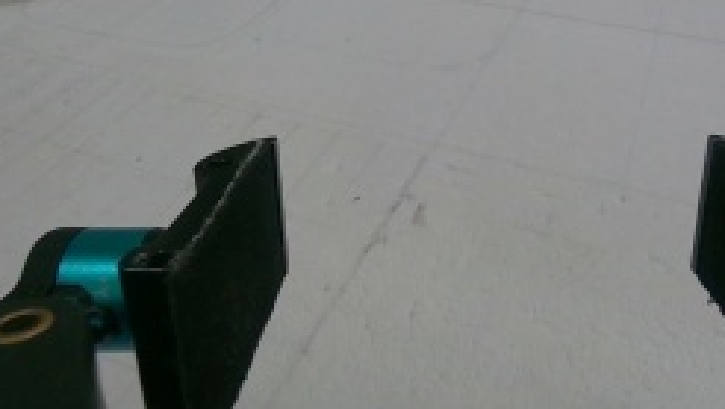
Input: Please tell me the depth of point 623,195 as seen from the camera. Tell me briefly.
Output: Close to 228mm.
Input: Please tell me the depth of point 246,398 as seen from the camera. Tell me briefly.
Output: Close to 186mm.
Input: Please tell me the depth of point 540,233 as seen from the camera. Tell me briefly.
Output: Close to 218mm.
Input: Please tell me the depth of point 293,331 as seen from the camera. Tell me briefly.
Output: Close to 201mm.
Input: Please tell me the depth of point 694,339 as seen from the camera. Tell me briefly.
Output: Close to 183mm.
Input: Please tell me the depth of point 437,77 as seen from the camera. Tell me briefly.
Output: Close to 293mm.
